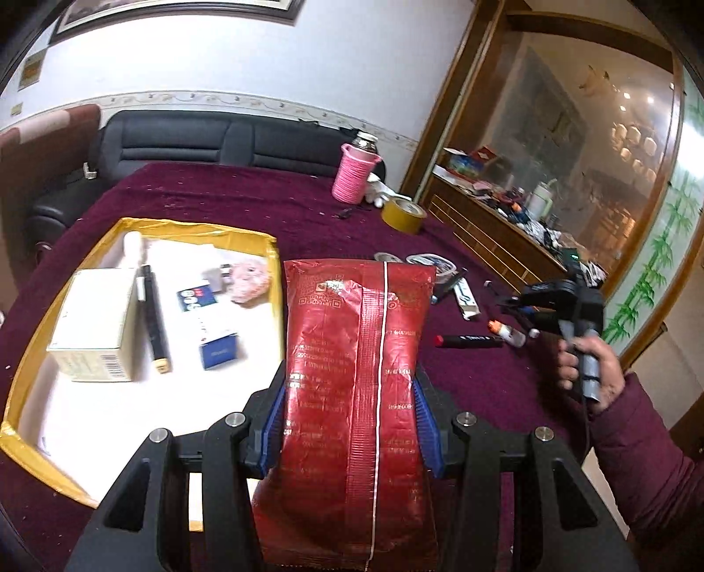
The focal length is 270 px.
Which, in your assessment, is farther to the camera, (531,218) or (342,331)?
(531,218)

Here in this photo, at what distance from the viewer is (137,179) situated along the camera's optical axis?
42.4 cm

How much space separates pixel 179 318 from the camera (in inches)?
9.03

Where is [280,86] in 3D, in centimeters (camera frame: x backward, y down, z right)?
(-128.7, -132.3, -44.3)

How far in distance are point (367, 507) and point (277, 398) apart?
1.99 inches

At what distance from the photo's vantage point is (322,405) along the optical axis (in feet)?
0.294

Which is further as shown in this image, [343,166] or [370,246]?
[343,166]

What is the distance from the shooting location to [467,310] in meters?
0.418

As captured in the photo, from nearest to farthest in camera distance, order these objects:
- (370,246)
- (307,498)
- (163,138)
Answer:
(307,498) < (370,246) < (163,138)

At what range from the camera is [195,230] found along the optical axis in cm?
29.7

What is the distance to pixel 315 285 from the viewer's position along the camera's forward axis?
0.346 feet

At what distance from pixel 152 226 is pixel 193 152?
1.267m

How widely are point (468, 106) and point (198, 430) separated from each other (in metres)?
1.877

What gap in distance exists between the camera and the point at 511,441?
0.215 feet

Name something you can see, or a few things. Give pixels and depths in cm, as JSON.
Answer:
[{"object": "black sofa", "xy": [185, 141], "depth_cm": 108.7}, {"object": "red-capped marker", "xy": [469, 341], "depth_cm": 34.9}, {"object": "blue box", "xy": [218, 350], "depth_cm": 19.8}, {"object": "wooden cabinet", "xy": [493, 229], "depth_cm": 112.0}, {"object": "pink-sleeved flask", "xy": [354, 170], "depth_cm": 60.9}, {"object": "red foil packet", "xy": [359, 374], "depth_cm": 9.5}]

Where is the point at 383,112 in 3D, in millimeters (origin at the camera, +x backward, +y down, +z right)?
(-1625, -1331, 237)

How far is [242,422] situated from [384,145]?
209.8 centimetres

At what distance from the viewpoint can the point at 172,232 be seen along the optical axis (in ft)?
0.937
